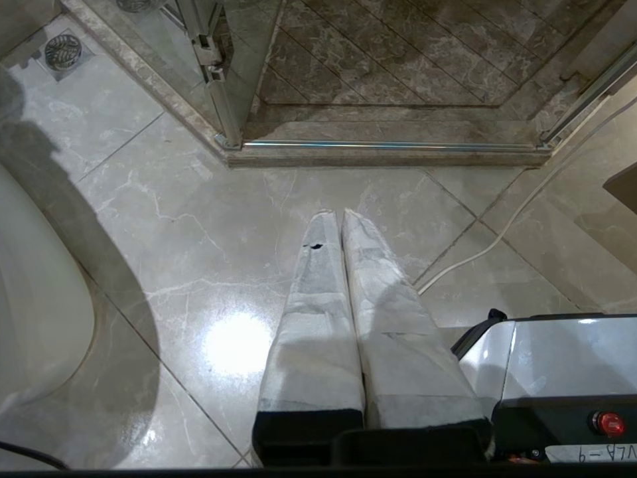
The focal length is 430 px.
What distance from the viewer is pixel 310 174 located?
886 millimetres

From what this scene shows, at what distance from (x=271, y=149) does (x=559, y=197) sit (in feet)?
1.91

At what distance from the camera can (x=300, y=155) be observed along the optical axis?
0.86 meters

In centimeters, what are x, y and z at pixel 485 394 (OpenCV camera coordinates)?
(19.5, 18.1, 50.8)

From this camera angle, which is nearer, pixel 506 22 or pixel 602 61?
pixel 602 61

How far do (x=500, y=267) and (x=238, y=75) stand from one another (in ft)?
1.95

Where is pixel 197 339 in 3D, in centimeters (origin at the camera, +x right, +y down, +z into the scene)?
(-22.3, 18.5, 78.6)

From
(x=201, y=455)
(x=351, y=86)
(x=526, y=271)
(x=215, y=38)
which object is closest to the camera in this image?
(x=215, y=38)

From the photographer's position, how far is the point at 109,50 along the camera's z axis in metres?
0.96

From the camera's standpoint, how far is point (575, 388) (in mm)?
503

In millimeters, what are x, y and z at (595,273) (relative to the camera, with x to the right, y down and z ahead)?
(524, 66, 831)

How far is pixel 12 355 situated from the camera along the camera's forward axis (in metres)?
0.53

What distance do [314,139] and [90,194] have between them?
47.3 cm

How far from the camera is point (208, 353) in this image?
0.78 meters

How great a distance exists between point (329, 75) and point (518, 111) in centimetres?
40.4

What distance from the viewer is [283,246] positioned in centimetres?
84.2

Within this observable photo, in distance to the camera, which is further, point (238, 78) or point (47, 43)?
point (47, 43)

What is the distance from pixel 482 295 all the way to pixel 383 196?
266 millimetres

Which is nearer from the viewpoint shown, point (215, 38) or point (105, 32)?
point (215, 38)

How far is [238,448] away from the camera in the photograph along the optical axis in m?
0.73

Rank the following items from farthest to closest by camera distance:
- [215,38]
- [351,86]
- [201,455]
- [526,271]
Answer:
[351,86]
[526,271]
[201,455]
[215,38]

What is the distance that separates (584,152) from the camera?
0.91 meters

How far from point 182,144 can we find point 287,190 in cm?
24.9
